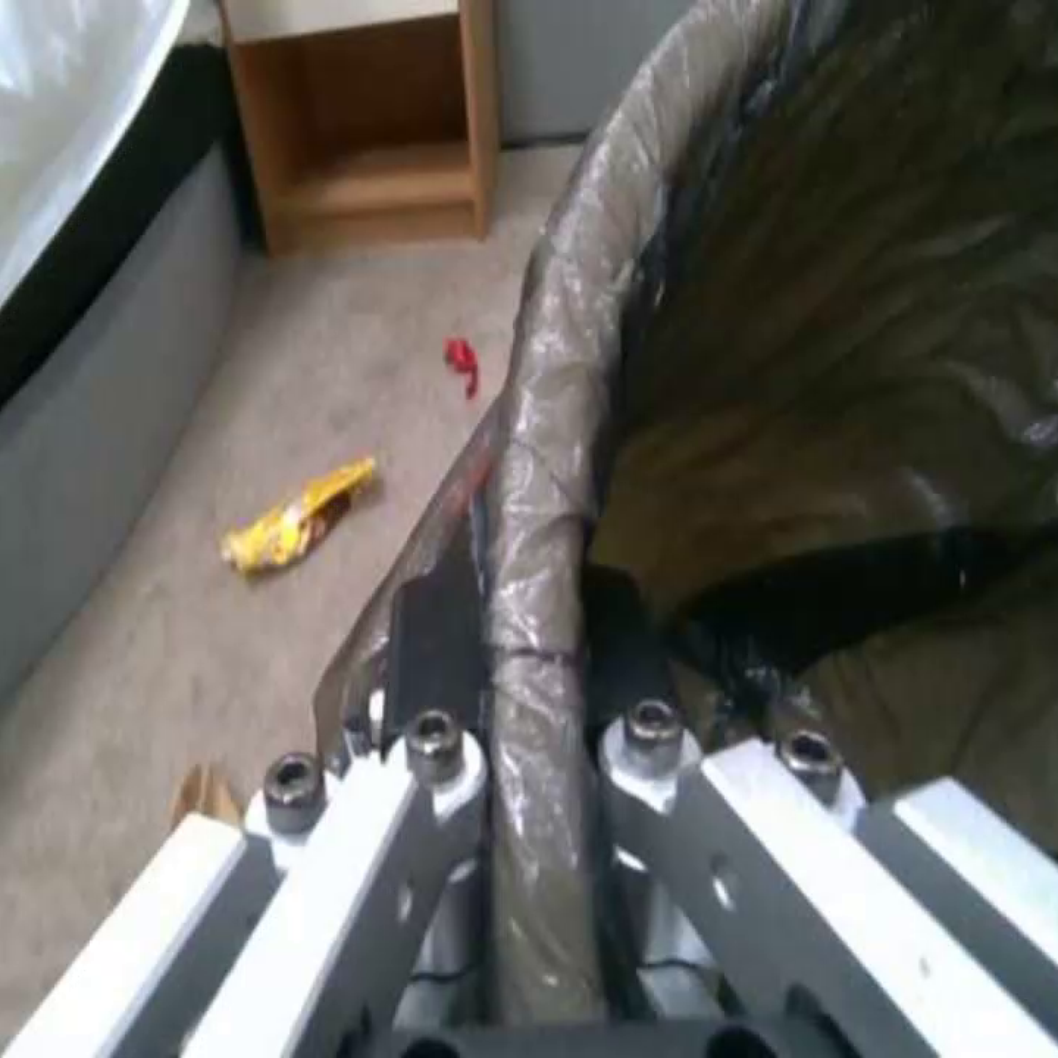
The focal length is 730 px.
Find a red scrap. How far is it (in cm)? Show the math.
Pixel: (460, 366)
Opposite edges: (449, 338), (478, 387)
Apparent span = √((478 - 449)² + (387 - 338)²) = 57 px
True span ≈ 7.6 cm
Depth = focal length · true span / apparent span = 730 · 7.6 / 57 = 97.3 cm
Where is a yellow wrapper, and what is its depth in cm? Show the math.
Pixel: (303, 515)
Opposite edges: (232, 566), (374, 474)
Apparent span = √((374 - 232)² + (566 - 474)²) = 169 px
True span ≈ 18.3 cm
Depth = focal length · true span / apparent span = 730 · 18.3 / 169 = 79.0 cm
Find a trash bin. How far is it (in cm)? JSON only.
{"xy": [562, 382], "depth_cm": 11.9}
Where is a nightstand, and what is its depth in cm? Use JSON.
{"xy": [371, 134], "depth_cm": 140.8}
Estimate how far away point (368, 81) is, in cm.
139.5
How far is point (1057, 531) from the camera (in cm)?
21.2
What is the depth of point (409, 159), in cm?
131.4
